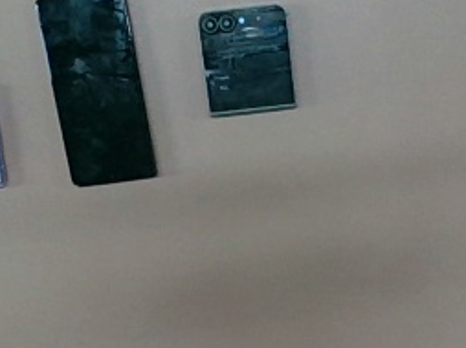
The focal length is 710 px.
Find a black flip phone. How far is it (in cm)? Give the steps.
Pixel: (98, 90)
Opposite edges: (53, 94), (140, 79)
Apparent size = √((140 - 53)² + (94 - 79)²) = 88 px
Actual size ≈ 7.2 cm
Distance = focal length · actual size / apparent size = 710 · 7.2 / 88 = 58.1 cm
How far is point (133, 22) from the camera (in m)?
0.574
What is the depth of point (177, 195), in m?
0.611
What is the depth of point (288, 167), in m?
0.607
